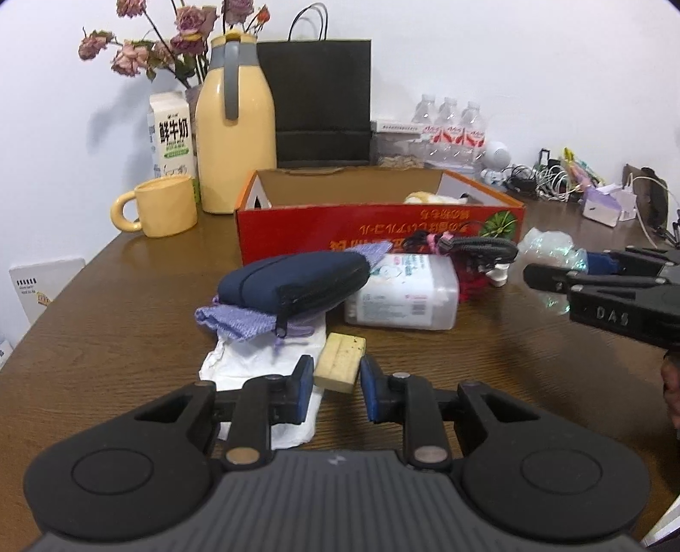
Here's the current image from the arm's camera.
Seen from the camera, the pale yellow block seen at (341,362) lies at a depth of 156 mm.
The estimated depth of the crumpled white tissue seen at (258,362) from the camera is 188 mm.
In this image, the depth of the frosted plastic tub seen at (404,293) is roughly 224 mm.
The distance from point (235,318) to the wooden table seen at (125,306) is 164 mm.
